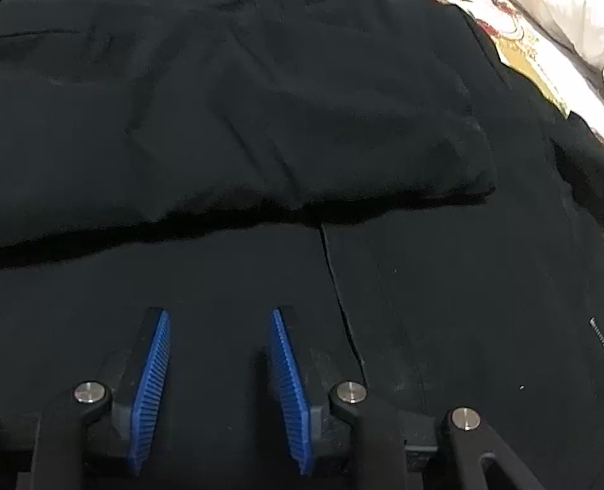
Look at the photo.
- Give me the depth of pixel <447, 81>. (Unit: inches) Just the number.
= 9.4
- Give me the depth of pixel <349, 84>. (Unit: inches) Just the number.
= 8.5
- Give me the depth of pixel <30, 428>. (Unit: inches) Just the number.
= 2.4
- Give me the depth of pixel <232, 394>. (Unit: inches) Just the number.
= 5.6
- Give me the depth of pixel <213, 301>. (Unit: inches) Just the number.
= 6.2
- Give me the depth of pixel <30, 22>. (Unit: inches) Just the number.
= 6.5
